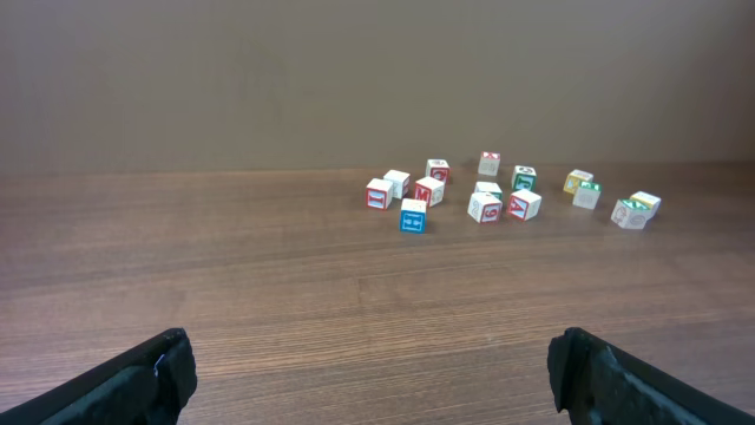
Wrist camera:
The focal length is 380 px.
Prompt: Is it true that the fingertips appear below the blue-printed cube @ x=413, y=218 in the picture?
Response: Yes.

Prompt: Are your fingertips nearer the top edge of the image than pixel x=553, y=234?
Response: No.

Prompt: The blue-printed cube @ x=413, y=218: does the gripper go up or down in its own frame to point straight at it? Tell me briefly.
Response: Move the gripper down.

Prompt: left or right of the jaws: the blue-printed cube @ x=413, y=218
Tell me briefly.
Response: Right, no doubt.

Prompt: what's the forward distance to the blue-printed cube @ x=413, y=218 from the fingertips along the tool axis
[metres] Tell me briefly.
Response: Roughly 0.342 metres ahead of the tips.

